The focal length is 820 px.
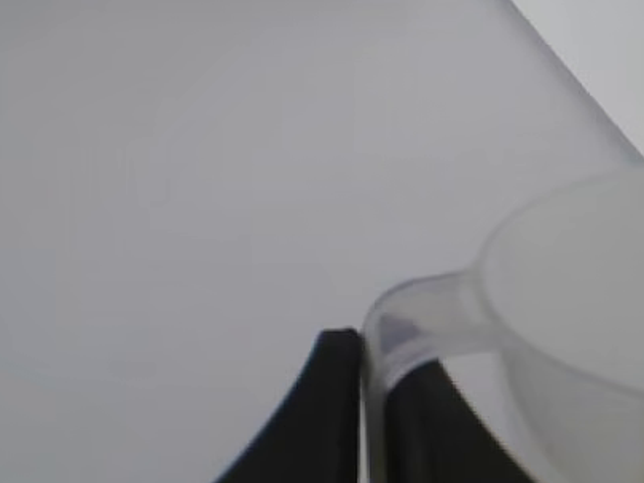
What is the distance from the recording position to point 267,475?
0.084 m

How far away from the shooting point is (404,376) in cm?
10.4

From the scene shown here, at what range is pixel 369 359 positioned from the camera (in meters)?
0.111

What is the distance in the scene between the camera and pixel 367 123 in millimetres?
576

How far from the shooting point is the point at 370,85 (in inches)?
23.76

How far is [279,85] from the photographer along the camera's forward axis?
61.5 centimetres

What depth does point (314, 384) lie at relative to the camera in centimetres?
10.3

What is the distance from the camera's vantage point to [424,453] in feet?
0.285
